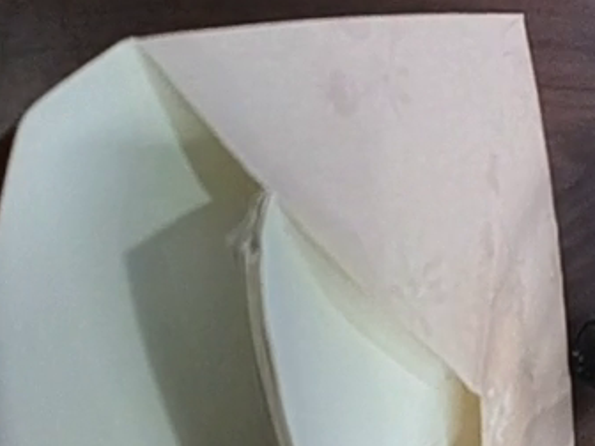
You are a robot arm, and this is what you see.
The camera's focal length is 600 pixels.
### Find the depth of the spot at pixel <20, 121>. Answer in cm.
7.4 centimetres

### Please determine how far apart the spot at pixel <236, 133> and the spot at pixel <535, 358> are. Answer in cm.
10.0 centimetres

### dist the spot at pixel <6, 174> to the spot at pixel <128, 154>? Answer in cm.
1.7 centimetres

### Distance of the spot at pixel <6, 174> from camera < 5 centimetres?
no

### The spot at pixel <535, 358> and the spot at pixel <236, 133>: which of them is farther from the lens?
the spot at pixel <535, 358>

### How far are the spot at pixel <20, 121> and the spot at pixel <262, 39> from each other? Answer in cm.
4.1 centimetres

